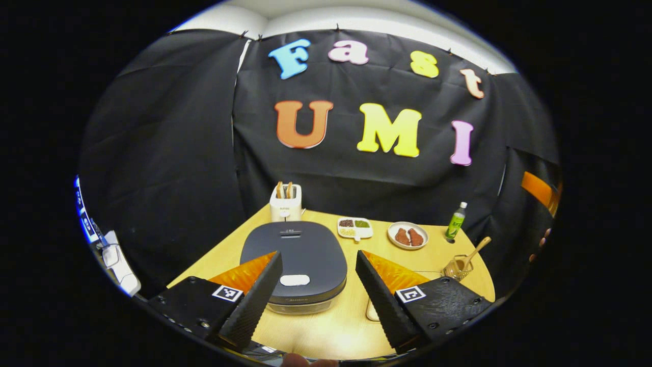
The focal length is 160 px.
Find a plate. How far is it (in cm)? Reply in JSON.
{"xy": [401, 225], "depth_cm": 71.6}
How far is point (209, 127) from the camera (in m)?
0.67
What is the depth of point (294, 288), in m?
0.20
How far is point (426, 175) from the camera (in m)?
0.77
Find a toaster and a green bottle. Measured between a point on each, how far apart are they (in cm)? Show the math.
Toaster: pixel (286, 205), depth ≈ 57.7 cm
Green bottle: pixel (458, 215), depth ≈ 52.9 cm
Offset across the image ≈ 73.1 cm
Depth offset = 57.7 - 52.9 = 4.8 cm
Total distance = sqrt(offset across the image^2 + depth offset^2) = sqrt(73.1^2 + 4.8^2) = 73.3 cm
